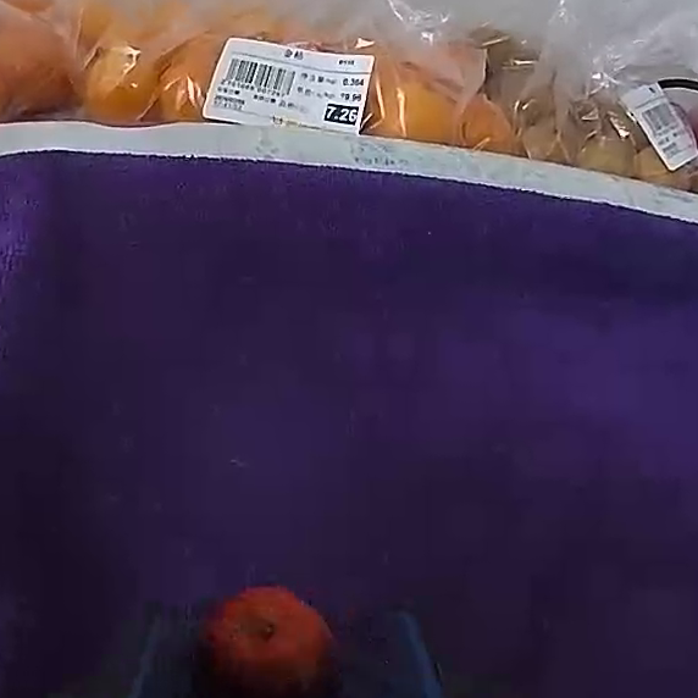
[request] In the real world, how wide is the small red fruit near (266,640)?
[reply] 0.8 inches
